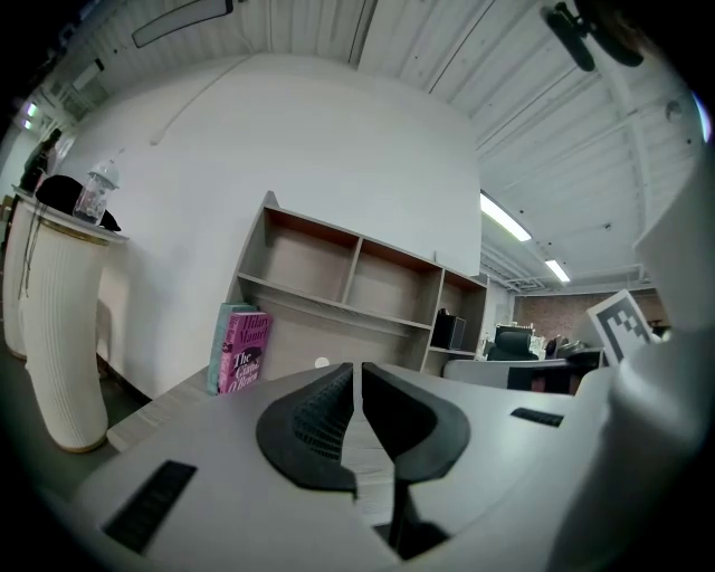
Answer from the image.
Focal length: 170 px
**Question:** What's the distance from my viewpoint to the point at [489, 161]? No need to be exact.
**Answer:** 51 inches

**Question:** How much distance separates the camera from the point at [438, 136]? No need to be exact.
**Answer:** 33 inches

**Question:** Please tell me whether the point at [506, 306] or the point at [339, 231] is farther from the camera.
**Answer:** The point at [506, 306]

**Question:** the depth at the point at [288, 199]? No need to be exact.
**Answer:** 23 inches

